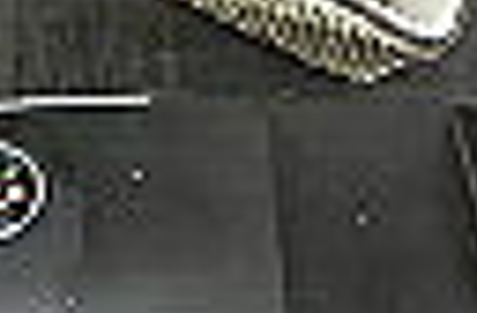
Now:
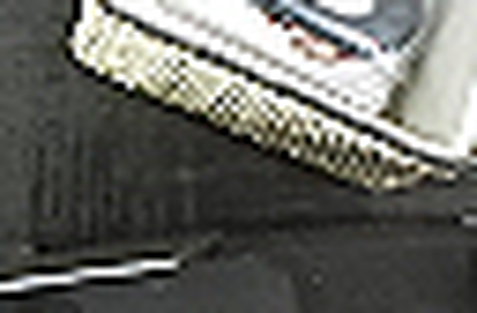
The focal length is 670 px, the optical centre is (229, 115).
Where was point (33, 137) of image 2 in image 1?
[15, 15]
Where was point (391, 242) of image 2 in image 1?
[366, 105]
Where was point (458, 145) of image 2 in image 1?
[438, 25]
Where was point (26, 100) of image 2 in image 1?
out of view
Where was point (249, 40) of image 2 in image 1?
out of view
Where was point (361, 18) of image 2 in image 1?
out of view
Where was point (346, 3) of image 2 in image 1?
out of view
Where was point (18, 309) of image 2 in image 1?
out of view
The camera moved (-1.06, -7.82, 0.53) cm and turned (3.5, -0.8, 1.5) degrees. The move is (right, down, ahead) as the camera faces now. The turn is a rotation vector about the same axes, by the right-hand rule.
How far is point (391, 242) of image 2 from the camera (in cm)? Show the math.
Match in image 1: (366, 105)
Lens distortion: small
Without the rotation = (366, 105) rotated by (-3.5, 0.8, -1.5) degrees = (376, 142)
Parallax in y = 142 - 242 = -100 px
Pixels from centre = 142 - 115 = 27 px
Depth = (focal length * move down - pixels from centre * move ahead) / parallax = (670 * (-7.82) - 27 * 0.53) / (-100) = (-5239.4 - 14.31) / (-100) = -5253.71 / (-100) = 52.5 cm
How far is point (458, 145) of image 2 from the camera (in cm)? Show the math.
Match in image 1: (438, 25)
Lens distortion: small
Without the rotation = (438, 25) rotated by (-3.5, 0.8, -1.5) degrees = (445, 61)
Parallax in y = 61 - 145 = -84 px
Pixels from centre = 61 - 115 = -54 px
Depth = (focal length * move down - pixels from centre * move ahead) / parallax = (670 * (-7.82) - (-54) * 0.53) / (-84) = (-5239.4 - (-28.62)) / (-84) = -5210.78 / (-84) = 62.0 cm
